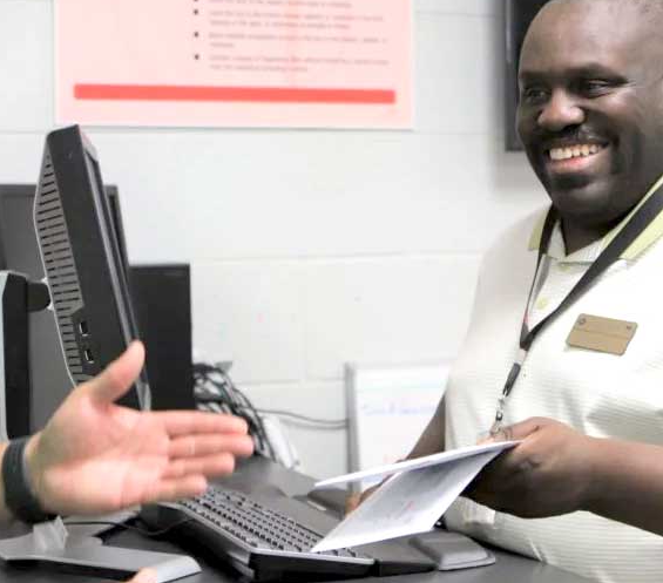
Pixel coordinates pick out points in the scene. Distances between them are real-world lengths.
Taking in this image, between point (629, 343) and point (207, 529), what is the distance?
60 centimetres

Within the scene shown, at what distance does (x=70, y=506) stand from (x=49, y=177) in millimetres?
357

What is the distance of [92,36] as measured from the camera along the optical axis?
2.35 m

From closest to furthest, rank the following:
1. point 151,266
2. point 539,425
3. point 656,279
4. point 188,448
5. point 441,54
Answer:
point 188,448 < point 539,425 < point 656,279 < point 151,266 < point 441,54

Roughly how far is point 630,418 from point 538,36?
605mm

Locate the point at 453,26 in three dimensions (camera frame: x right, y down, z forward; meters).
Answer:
(0.28, -0.60, 2.58)

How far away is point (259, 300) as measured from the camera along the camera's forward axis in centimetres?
247

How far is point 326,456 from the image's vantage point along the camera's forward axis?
8.30 ft

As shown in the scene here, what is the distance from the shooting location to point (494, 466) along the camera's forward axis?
49.3 inches

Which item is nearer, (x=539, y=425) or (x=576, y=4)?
(x=539, y=425)

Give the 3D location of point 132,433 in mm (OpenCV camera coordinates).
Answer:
(-180, 128, 1042)

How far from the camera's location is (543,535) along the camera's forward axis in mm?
1519

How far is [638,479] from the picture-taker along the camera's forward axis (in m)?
1.31

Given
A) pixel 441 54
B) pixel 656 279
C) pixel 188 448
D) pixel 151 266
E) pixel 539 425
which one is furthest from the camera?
pixel 441 54

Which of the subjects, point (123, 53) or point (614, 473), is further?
point (123, 53)

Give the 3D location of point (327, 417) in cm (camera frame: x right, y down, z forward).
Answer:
(-1, 28, 252)

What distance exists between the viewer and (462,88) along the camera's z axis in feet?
8.47

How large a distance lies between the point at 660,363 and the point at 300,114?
1219mm

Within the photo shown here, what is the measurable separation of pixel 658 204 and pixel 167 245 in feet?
3.77

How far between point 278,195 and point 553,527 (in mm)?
1166

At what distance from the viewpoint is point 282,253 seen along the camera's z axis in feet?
8.15

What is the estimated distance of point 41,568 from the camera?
1390mm
